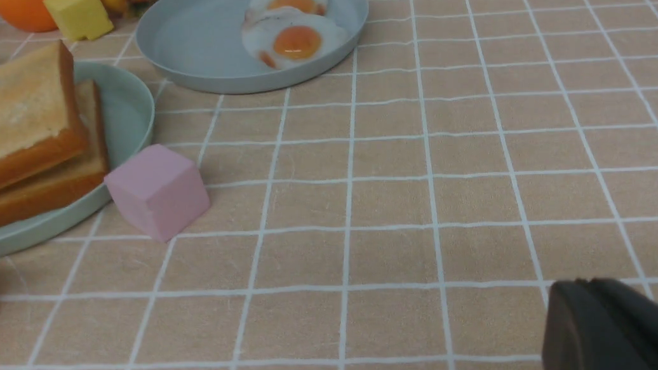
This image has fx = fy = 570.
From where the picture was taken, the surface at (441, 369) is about 9.9 inches away.
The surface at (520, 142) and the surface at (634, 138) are 2.7 inches apart.
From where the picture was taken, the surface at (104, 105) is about 16.7 inches away.
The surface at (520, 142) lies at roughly 13.9 inches from the camera.
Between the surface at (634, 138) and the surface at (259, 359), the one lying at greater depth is the surface at (634, 138).
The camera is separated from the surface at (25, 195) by 13.2 inches.
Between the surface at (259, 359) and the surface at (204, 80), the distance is 8.8 inches.
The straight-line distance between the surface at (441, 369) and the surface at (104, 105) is 12.0 inches.
